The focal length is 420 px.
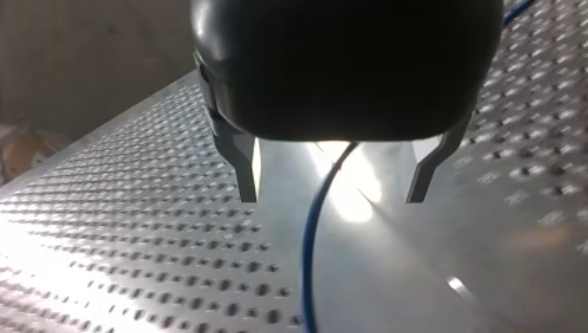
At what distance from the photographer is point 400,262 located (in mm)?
204

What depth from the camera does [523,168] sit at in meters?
0.216

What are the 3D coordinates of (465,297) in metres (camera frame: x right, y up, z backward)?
(0.070, -0.049, -0.177)

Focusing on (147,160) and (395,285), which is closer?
(395,285)

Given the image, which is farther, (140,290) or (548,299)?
(140,290)

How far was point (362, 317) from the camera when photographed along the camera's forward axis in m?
0.191

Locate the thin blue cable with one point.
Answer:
(309, 243)

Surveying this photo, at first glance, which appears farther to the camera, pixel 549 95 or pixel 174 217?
pixel 174 217

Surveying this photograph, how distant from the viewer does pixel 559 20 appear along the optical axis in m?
0.305

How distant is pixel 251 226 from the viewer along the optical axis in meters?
0.275

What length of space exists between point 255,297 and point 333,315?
0.049 m

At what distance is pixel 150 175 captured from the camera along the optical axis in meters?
0.400

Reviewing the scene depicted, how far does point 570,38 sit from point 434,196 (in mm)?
163

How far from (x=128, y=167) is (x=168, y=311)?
0.232 meters

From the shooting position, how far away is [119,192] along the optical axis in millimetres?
403

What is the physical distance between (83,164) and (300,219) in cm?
35.4

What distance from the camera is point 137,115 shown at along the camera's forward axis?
0.548 metres

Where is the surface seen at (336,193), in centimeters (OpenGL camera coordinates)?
(2.3, -0.9, -26.2)
